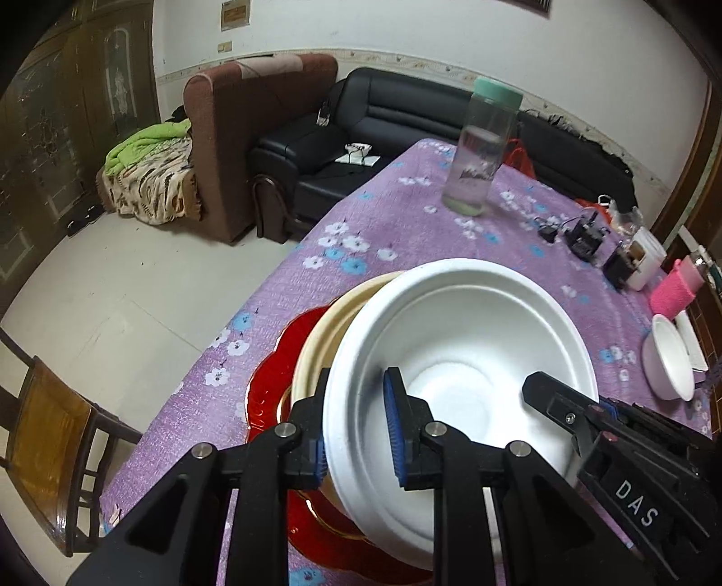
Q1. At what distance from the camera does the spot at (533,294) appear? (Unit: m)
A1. ~0.121 m

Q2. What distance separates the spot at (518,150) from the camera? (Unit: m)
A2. ~0.745 m

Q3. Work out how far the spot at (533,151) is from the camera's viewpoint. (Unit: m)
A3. ~1.057 m

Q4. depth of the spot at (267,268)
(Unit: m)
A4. ~1.299 m

